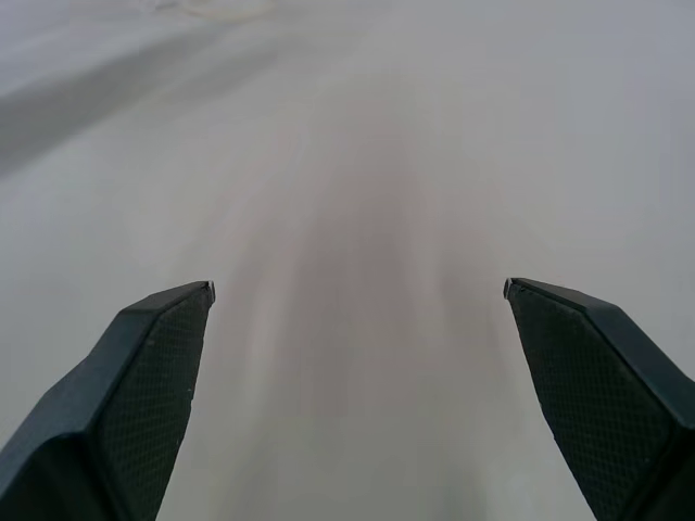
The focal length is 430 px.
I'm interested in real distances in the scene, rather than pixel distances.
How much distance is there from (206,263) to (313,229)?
0.049m

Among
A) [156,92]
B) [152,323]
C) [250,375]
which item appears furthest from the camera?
[156,92]

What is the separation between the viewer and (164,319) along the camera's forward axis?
0.074m

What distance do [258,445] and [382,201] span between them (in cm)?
13.1

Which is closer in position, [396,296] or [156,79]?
[396,296]

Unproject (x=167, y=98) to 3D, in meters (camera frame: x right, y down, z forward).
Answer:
(-0.123, -0.114, 0.302)

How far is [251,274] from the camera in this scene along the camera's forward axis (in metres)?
0.181

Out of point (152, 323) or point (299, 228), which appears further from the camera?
point (299, 228)

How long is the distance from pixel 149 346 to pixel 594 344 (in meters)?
0.071

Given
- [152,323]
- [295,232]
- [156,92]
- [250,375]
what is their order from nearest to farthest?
[152,323]
[250,375]
[295,232]
[156,92]

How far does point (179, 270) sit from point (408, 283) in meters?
0.098

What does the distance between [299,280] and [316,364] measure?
41mm

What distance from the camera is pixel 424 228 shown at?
19.4 centimetres

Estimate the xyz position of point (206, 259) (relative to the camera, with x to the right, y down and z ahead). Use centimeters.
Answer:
(-5.9, 0.0, 18.8)

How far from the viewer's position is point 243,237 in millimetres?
197

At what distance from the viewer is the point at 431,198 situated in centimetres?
20.8

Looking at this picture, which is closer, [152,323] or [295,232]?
[152,323]

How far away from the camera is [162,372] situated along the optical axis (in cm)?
7.2

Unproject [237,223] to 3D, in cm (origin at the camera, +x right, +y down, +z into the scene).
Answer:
(-5.0, -1.7, 20.4)

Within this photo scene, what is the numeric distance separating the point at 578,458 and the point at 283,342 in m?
0.104

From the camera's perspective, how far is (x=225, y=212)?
210 millimetres

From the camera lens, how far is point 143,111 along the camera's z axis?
29.1 centimetres

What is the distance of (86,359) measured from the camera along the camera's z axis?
6.4 cm
